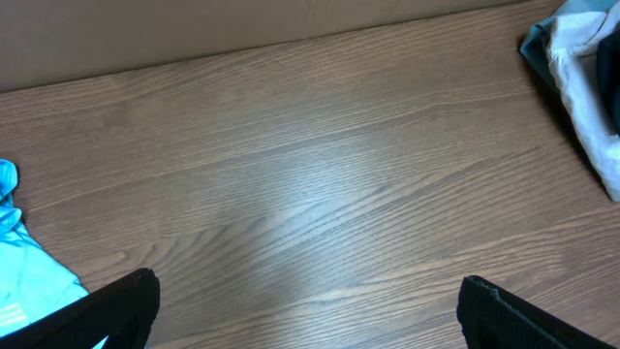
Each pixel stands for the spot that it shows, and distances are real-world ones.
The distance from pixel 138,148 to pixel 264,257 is 23.2 cm.
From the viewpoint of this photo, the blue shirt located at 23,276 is 38.0 cm away.
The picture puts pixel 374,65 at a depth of 50.1 cm.
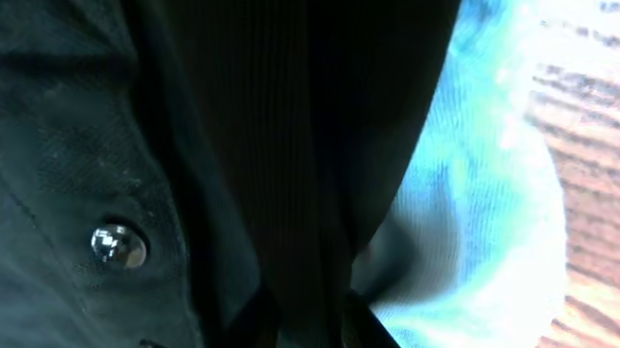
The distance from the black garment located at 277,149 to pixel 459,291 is 5.8 cm.
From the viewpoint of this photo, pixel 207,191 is 6.9 cm away.
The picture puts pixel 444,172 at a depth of 7.0 cm.
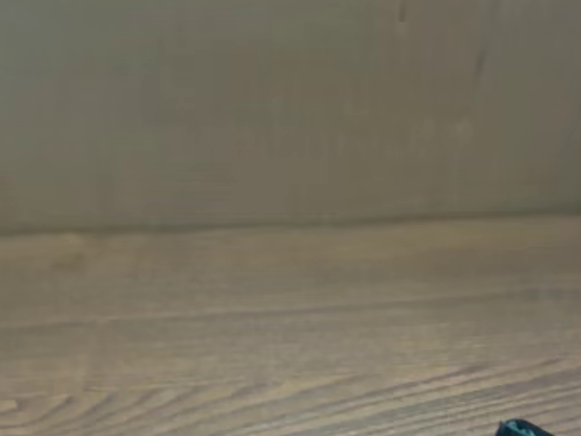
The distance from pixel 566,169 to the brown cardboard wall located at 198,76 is 47.2 cm.
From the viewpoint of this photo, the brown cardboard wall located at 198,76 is 54.5 cm away.
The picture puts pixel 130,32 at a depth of 50.8 cm.
